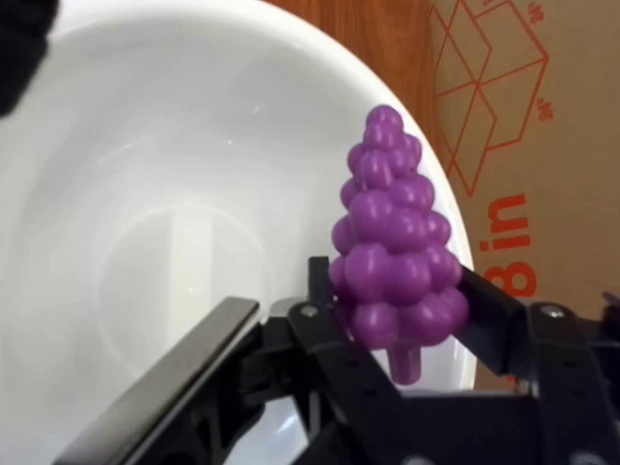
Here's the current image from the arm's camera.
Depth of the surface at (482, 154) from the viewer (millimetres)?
Approx. 323 millimetres.

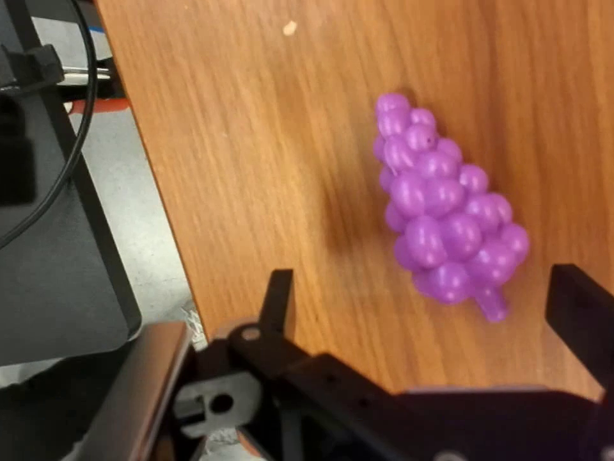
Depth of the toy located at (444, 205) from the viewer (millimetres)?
Approx. 161 millimetres.

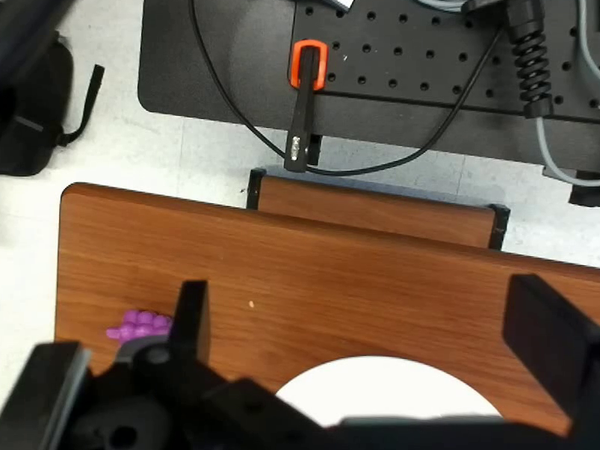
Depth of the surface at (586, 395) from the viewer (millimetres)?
Approx. 96 millimetres.

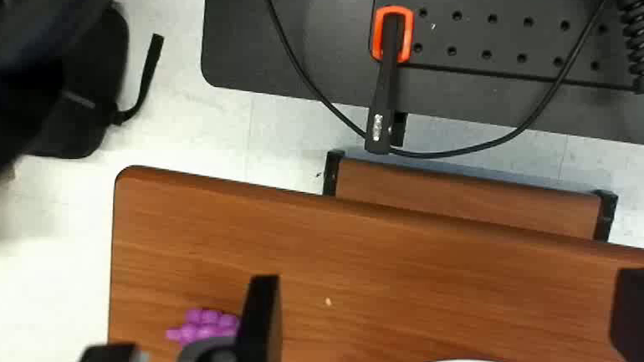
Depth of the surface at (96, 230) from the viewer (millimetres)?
Approx. 1317 millimetres.

